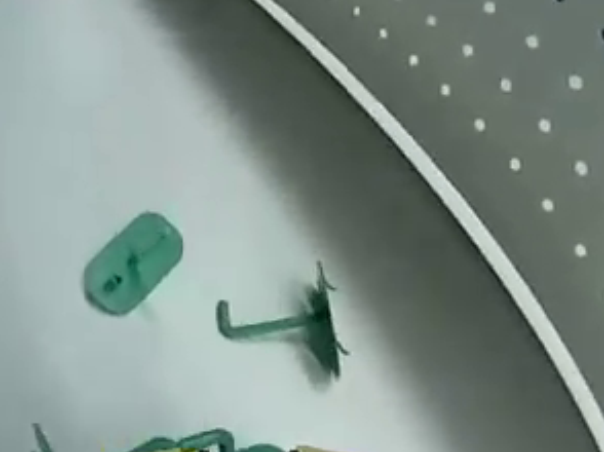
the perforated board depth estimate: 11 cm
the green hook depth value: 16 cm
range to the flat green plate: 16 cm
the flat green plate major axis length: 5 cm
